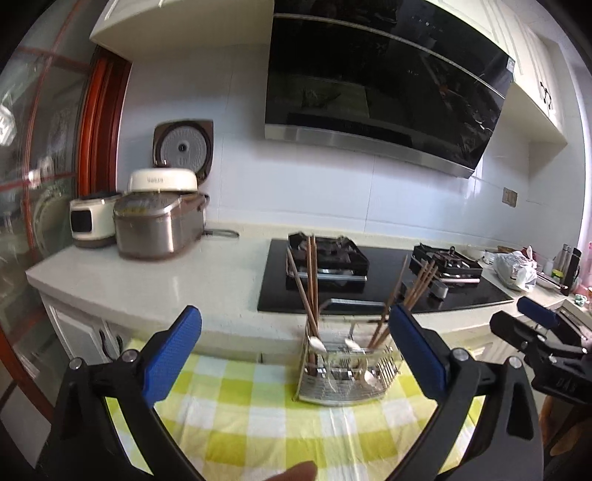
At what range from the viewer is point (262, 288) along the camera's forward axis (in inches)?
19.43

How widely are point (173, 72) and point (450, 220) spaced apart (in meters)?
1.461

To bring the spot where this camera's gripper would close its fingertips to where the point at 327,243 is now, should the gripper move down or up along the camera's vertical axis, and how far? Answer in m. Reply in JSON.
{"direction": "up", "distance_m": 0.035}

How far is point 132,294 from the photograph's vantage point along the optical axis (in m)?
0.397

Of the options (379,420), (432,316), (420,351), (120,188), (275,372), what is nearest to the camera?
(420,351)

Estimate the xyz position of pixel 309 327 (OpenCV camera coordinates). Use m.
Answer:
(0.021, 0.124, 0.323)

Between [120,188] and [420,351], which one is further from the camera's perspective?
[120,188]

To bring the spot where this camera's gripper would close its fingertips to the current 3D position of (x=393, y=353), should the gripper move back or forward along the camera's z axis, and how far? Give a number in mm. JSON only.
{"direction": "forward", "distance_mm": 137}

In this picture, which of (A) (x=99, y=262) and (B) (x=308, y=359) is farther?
(A) (x=99, y=262)

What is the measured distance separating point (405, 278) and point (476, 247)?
693 millimetres

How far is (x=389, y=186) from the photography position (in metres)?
0.880

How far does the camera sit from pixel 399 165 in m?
0.852

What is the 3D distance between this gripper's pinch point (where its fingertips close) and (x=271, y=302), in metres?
0.326

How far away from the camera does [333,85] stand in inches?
22.70

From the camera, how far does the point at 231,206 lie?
88.6 cm

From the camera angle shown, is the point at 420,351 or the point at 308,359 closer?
the point at 420,351

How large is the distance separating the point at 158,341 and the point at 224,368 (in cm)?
36.6

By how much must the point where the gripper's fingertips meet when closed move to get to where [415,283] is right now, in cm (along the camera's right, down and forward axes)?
(19.3, 2.9, 19.5)

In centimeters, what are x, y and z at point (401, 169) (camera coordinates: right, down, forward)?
(45.1, -31.4, 85.6)

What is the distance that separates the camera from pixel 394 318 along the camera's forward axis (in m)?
0.106

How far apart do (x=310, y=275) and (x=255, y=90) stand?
78.8 cm

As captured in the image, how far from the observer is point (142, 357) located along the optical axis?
0.211 feet

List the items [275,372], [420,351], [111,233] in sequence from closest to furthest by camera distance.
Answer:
[420,351], [275,372], [111,233]

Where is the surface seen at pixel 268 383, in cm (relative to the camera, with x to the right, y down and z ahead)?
(-4.7, 25.3, 35.7)

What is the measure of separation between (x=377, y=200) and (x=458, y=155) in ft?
1.364

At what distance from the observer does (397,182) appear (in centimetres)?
87.6

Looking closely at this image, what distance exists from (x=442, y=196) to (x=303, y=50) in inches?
33.62
